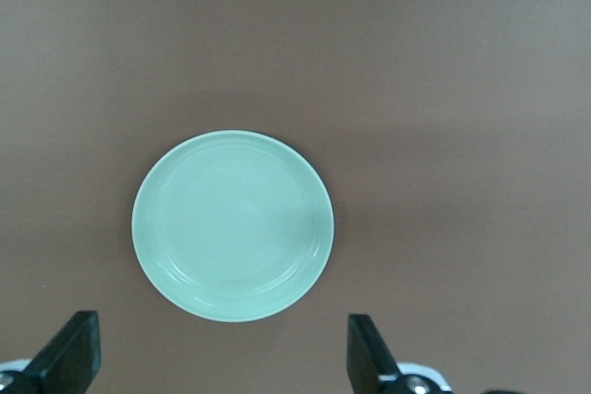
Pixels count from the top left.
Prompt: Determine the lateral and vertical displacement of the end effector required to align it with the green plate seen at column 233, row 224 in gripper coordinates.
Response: Left: 0.9 centimetres; down: 3.0 centimetres

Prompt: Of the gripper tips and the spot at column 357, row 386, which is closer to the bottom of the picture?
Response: The spot at column 357, row 386

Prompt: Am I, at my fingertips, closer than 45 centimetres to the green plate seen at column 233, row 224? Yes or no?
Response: Yes

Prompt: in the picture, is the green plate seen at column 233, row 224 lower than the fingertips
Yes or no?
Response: No

